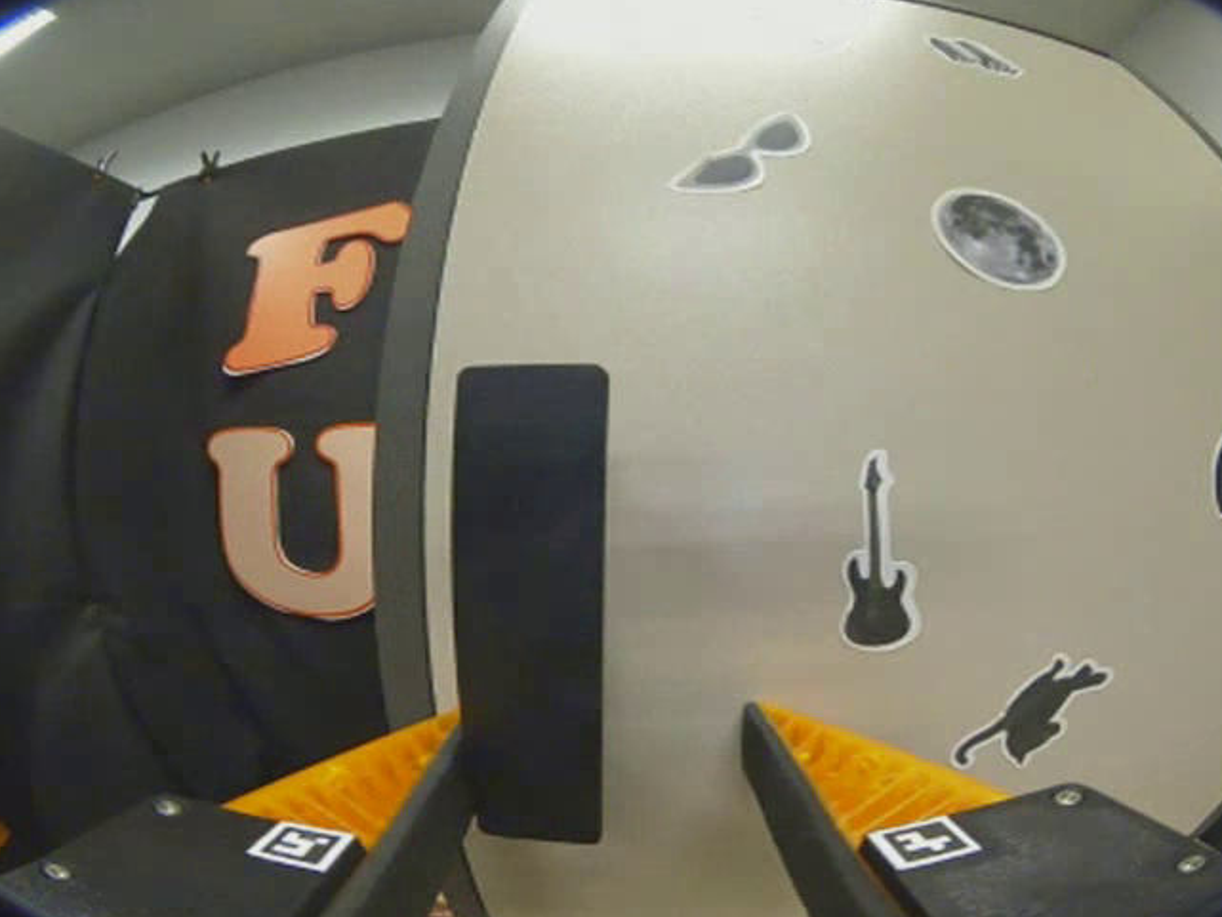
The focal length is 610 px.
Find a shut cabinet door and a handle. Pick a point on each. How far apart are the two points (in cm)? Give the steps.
Shut cabinet door: pixel (896, 408), depth ≈ 14.5 cm
Handle: pixel (530, 599), depth ≈ 11.7 cm
Difference across the image ≈ 10.2 cm
Depth difference = 14.5 − 11.7 = 2.8 cm
Straight-line distance = √(difference across the image² + depth difference²) = √(10.2² + 2.8²) = 10.6 cm
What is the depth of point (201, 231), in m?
0.663
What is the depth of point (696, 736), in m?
0.143
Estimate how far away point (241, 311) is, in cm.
69.1
